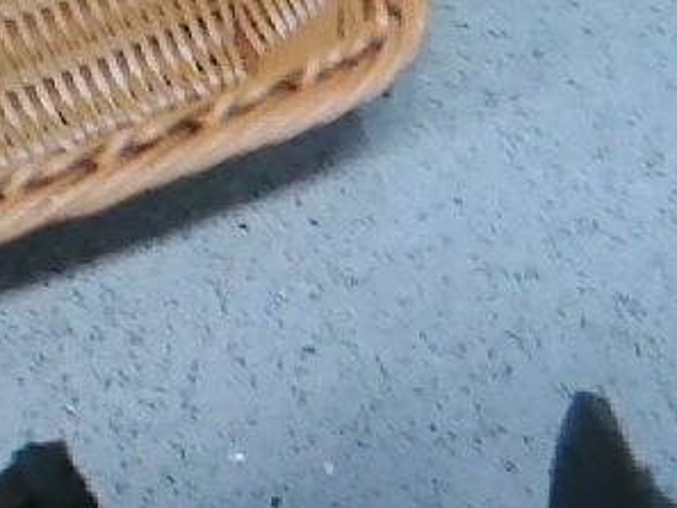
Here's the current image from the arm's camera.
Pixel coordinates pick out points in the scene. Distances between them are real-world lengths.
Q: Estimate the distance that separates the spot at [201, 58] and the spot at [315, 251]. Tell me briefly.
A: I'd say 64mm.
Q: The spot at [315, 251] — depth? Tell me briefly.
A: The camera is 312mm from the spot at [315, 251].
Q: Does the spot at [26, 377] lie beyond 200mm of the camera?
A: Yes
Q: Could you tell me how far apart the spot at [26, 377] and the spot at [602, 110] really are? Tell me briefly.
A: I get 181mm.
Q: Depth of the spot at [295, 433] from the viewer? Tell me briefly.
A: 292mm or so.
